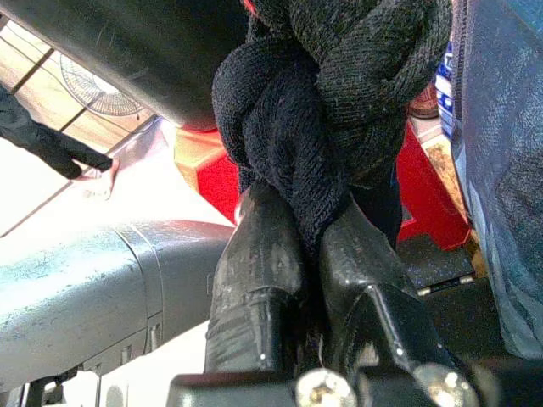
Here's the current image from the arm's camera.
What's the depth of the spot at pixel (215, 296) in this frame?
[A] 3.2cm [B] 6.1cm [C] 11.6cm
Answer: B
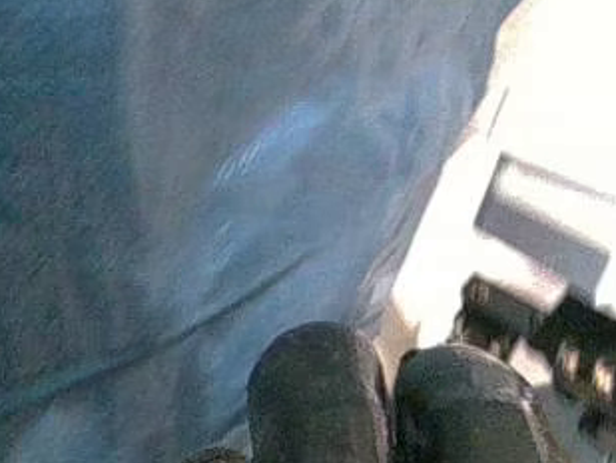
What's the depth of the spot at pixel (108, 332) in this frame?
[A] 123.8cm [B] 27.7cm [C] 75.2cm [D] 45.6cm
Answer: B
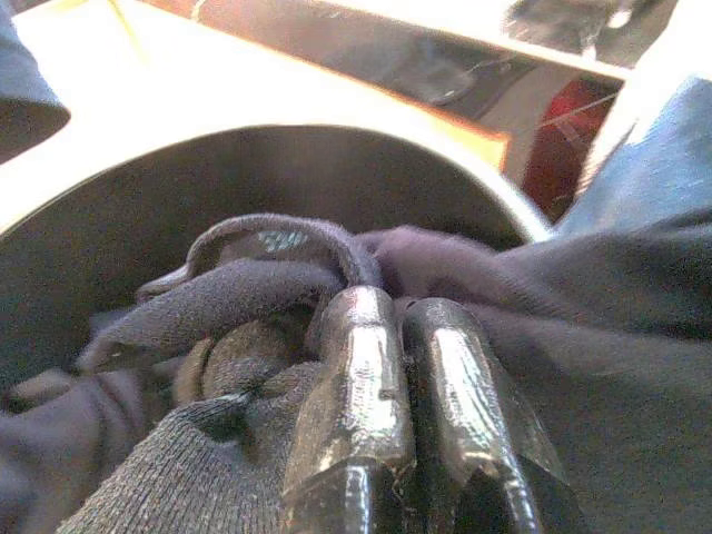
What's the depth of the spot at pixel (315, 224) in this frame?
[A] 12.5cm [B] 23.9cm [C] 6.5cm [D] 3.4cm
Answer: A
